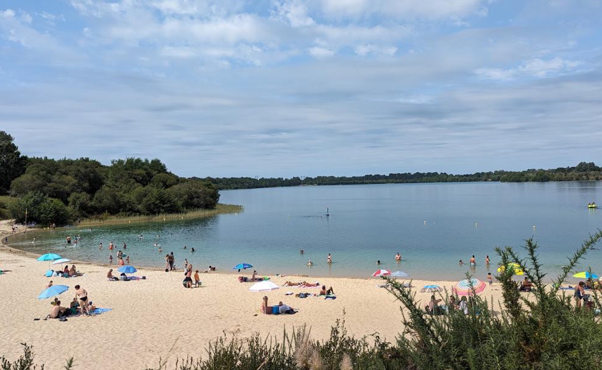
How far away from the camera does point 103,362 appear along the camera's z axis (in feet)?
39.0

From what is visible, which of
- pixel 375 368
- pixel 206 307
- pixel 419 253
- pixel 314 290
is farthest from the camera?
pixel 419 253

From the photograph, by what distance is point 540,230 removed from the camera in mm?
49730

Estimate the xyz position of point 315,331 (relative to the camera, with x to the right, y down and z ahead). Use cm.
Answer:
(51, 504, 1457)

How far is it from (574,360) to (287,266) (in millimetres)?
31833

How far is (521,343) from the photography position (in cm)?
311

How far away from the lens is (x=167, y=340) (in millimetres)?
13929

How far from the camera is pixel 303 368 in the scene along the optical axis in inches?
183

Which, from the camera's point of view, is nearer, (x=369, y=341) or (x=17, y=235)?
(x=369, y=341)

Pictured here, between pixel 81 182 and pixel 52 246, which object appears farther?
pixel 81 182

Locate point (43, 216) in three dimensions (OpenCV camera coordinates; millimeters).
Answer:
(-34905, 4450, 61854)

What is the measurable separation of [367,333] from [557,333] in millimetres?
11900

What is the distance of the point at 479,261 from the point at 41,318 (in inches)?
1112

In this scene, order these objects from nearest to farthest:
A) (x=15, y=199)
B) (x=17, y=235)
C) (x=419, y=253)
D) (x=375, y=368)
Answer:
1. (x=375, y=368)
2. (x=419, y=253)
3. (x=17, y=235)
4. (x=15, y=199)

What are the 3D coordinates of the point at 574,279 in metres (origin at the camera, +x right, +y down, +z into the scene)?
(15.78, 5.47, 23.66)

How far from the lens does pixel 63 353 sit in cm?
1272

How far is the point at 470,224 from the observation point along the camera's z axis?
195 ft

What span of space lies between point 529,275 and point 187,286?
22.7 metres

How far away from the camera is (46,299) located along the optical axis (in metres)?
20.2

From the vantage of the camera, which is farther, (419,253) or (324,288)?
(419,253)

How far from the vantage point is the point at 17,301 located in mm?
19647

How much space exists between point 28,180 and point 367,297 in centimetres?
6625

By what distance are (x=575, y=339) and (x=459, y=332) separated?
4.85ft
